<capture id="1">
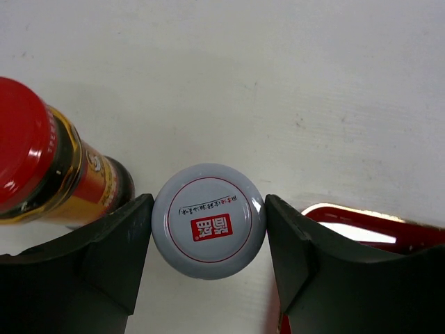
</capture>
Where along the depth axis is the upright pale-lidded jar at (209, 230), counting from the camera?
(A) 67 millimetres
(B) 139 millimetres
(B) 139 millimetres

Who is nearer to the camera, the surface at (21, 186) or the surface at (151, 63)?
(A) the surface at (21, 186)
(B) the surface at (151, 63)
(A) the surface at (21, 186)

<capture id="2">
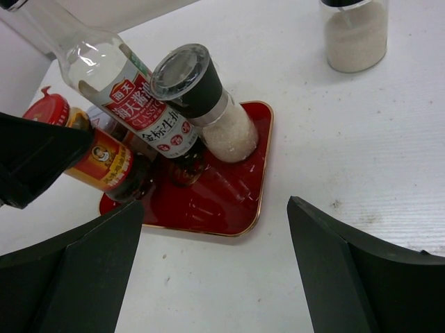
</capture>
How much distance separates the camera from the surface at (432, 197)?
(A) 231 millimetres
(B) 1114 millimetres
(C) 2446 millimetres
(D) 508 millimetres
(A) 231 millimetres

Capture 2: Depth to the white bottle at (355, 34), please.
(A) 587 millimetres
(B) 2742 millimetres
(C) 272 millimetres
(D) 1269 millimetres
(C) 272 millimetres

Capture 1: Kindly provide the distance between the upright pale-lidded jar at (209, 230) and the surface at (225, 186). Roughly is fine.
25 millimetres

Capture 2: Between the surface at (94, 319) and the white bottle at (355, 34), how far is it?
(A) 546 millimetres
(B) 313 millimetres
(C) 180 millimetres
(B) 313 millimetres

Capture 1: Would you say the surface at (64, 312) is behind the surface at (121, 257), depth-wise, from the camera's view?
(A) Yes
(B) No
(B) No

